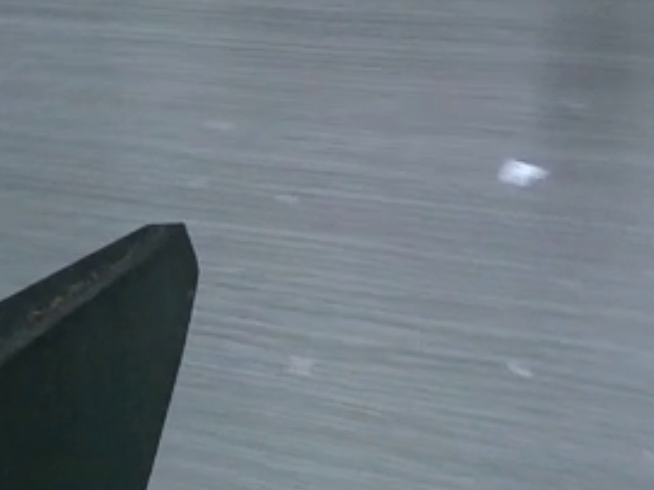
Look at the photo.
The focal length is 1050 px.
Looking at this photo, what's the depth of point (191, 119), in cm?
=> 36.7 cm
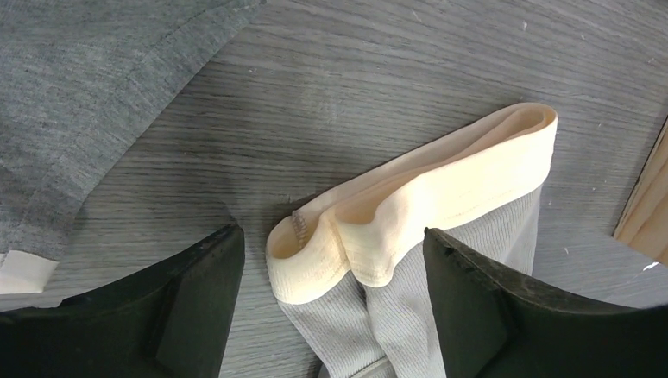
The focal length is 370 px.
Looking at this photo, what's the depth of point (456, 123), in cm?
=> 17.7 cm
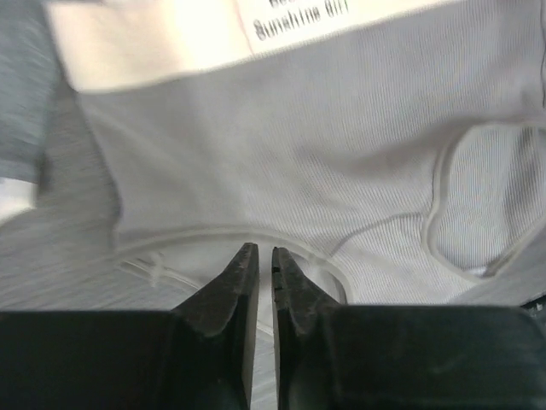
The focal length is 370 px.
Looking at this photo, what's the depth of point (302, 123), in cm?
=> 20.6 cm
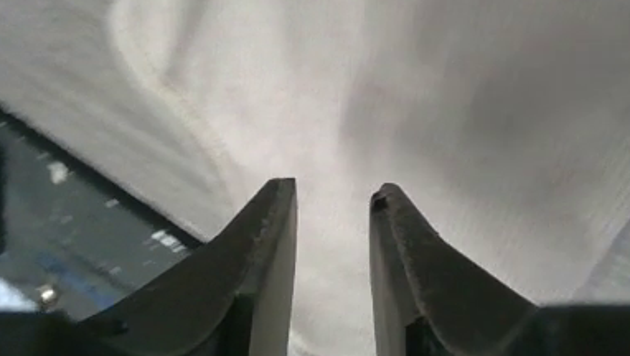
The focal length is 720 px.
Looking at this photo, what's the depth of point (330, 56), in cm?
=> 18.2 cm
